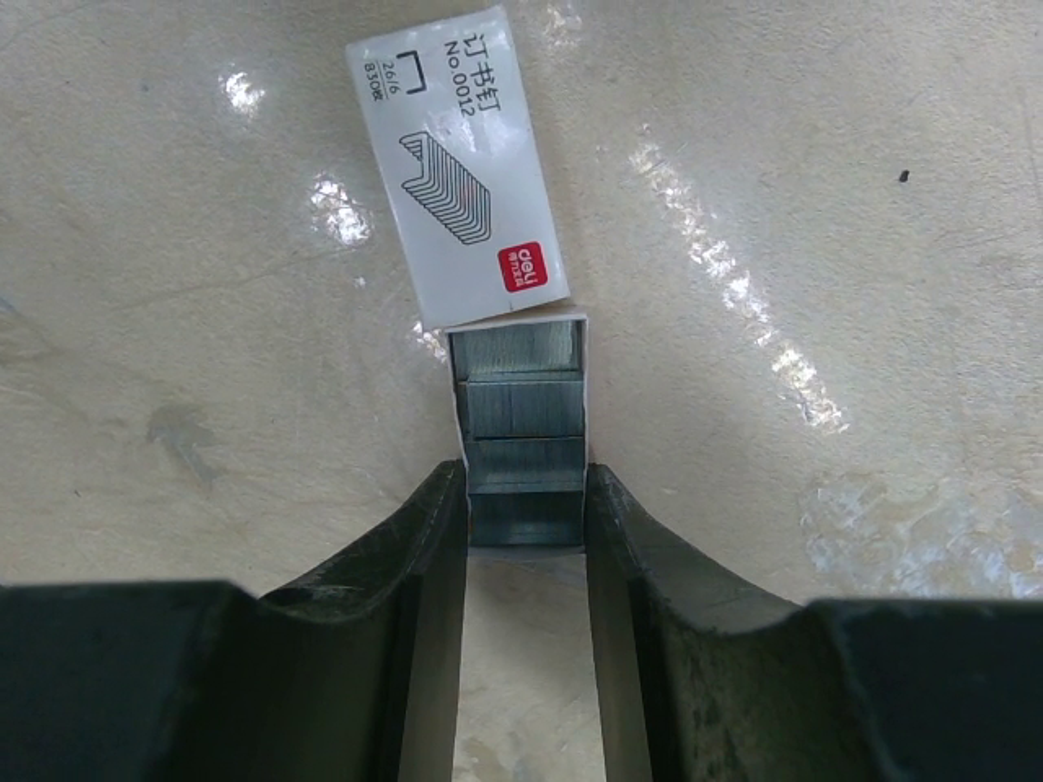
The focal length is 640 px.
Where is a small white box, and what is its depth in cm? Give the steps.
Location: (440, 85)
Opposite edges: (387, 188), (534, 151)
Apparent size = sqrt((534 - 387)^2 + (188 - 151)^2) = 152 px
True size: about 2.8 cm
Distance from the camera = focal length * true size / apparent size = 640 * 2.8 / 152 = 11.8 cm
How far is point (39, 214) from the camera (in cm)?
14.0
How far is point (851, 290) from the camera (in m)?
0.140
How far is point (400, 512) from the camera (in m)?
0.109
